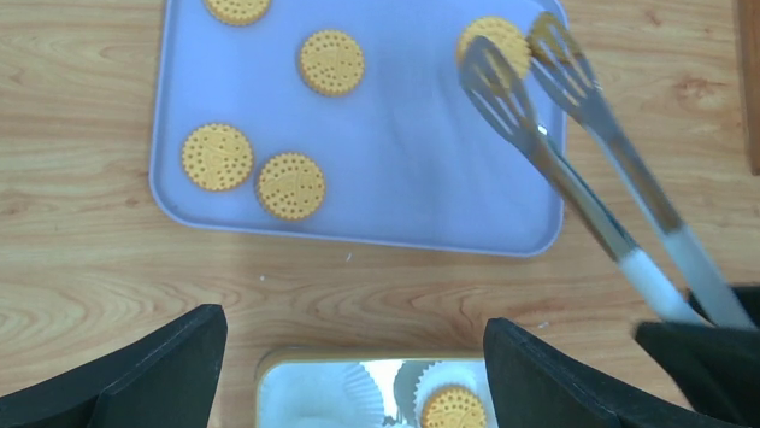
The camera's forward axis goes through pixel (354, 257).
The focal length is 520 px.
Using the camera axes x right, y down, z forward, what are the x, y, z coordinates of the cookie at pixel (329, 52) in centimetres?
=> (-1.9, -15.0, 38.1)
